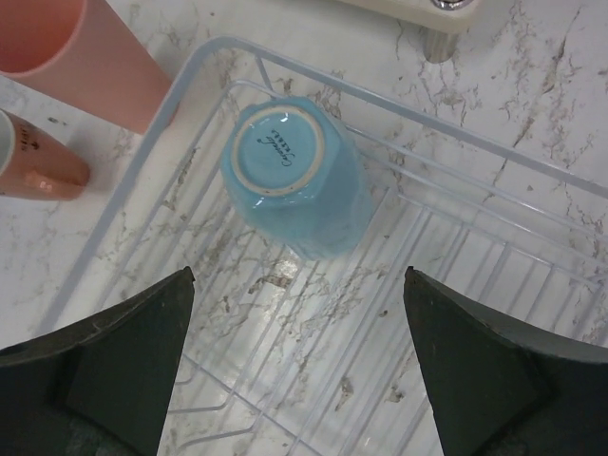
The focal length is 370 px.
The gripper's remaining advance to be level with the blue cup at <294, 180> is 5 centimeters.
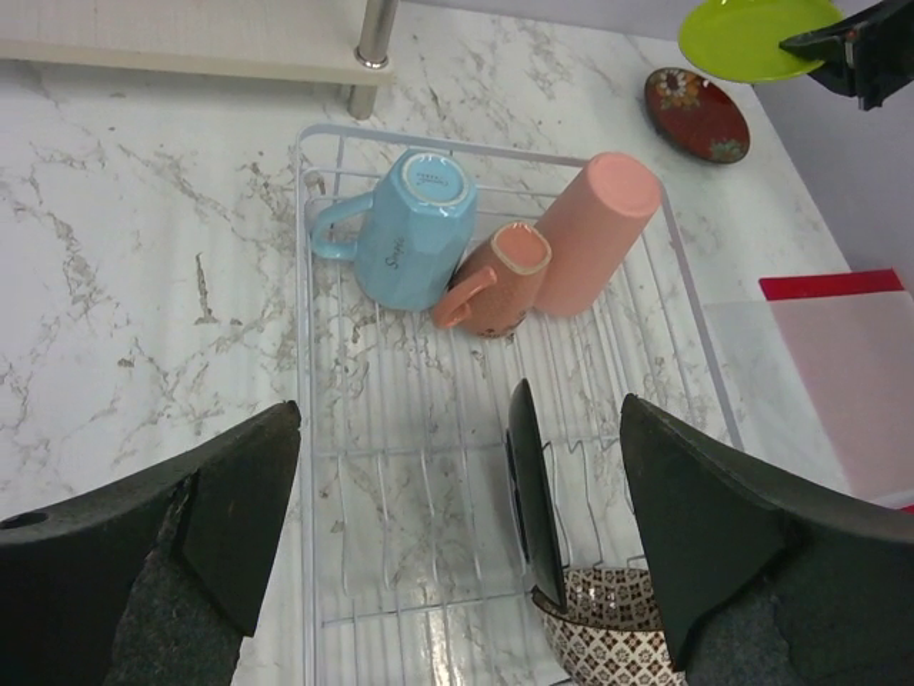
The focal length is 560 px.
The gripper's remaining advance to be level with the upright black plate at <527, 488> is 6 centimeters.
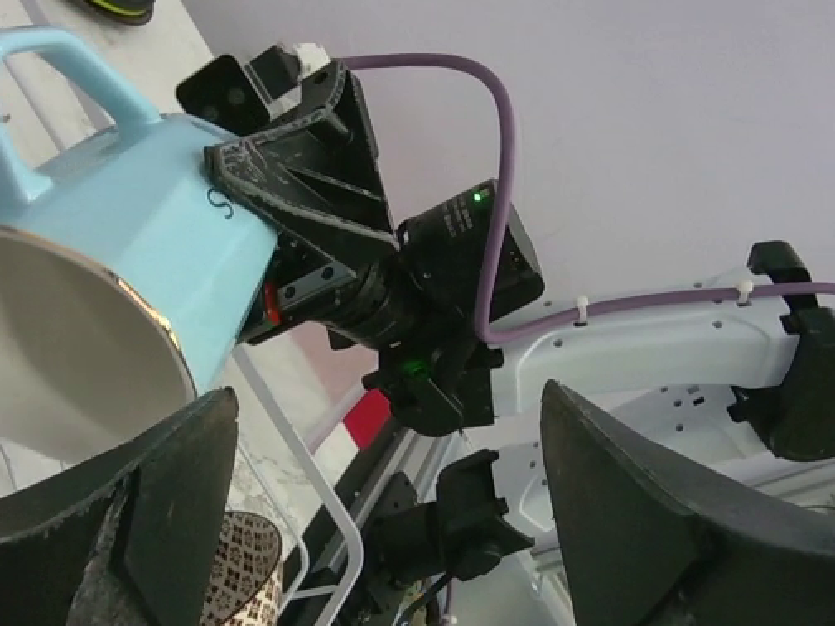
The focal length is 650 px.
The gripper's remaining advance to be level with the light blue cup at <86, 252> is 3 centimeters.
